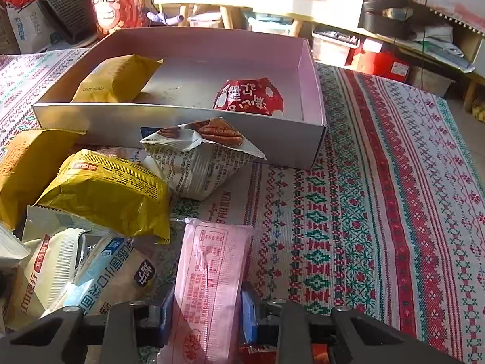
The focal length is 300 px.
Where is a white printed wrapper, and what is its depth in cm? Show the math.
Pixel: (196, 155)
Opposite edges: (185, 124), (223, 182)
Size in pixels = √((223 − 185)² + (182 − 124)²) = 69 px
Physical size ≈ 4.4 cm
Depth = focal length × physical size / size in pixels = 300 × 4.4 / 69 = 19.1 cm
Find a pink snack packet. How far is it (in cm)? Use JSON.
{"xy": [203, 337], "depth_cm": 11.9}
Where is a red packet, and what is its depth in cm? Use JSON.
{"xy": [259, 97], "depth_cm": 24.4}
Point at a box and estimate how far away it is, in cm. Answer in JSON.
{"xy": [200, 59], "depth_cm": 35.1}
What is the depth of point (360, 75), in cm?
34.7
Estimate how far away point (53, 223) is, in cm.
18.2
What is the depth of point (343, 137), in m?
0.261
